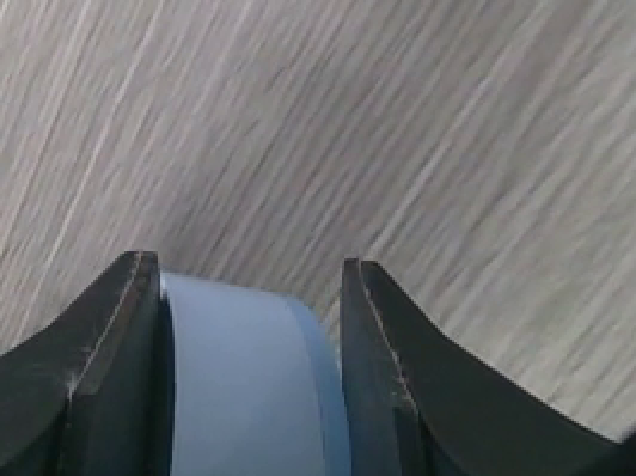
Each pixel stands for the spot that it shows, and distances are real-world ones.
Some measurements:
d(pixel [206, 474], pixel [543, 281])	0.100m.
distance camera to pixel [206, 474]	0.125m.
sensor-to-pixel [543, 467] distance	0.071m.
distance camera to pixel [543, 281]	0.200m.
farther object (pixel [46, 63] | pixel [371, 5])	Pixel [46, 63].
